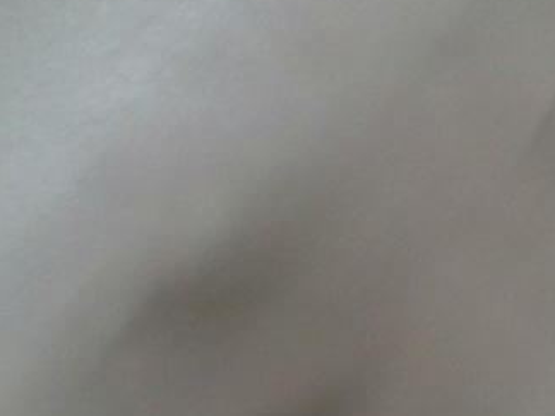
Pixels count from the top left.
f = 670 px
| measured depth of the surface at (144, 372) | 12.6 in |
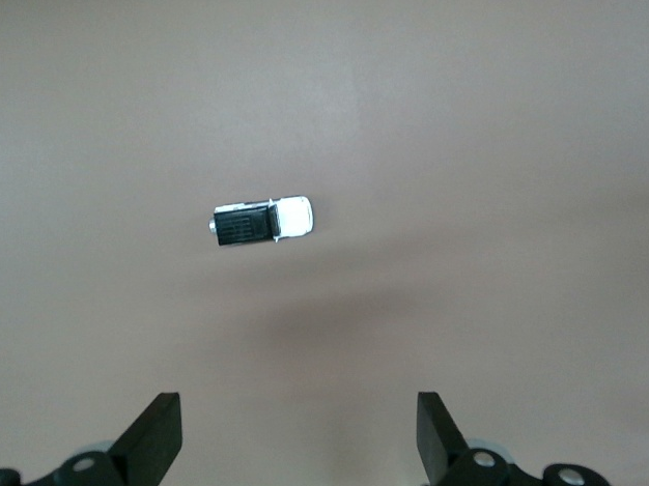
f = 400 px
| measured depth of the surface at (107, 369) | 23.1 in |
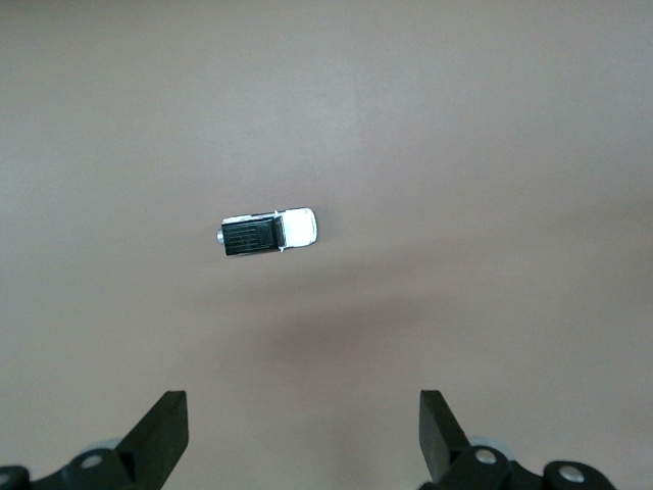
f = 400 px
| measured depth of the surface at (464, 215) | 22.1 in |
